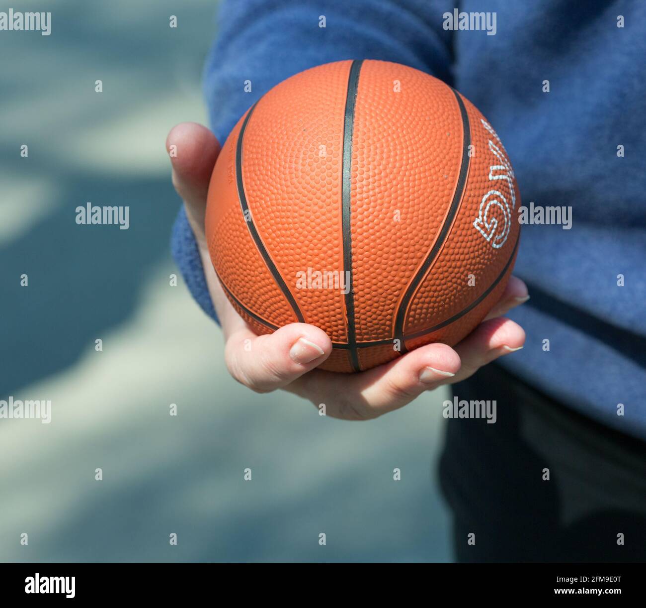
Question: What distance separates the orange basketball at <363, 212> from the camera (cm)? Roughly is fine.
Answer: 45

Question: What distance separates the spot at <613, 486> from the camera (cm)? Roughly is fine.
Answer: 56

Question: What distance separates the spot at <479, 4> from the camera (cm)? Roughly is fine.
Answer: 53

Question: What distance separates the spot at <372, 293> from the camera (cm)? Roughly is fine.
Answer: 46

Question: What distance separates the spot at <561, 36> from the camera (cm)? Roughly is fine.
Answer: 51

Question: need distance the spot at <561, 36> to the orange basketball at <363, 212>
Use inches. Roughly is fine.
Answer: 5

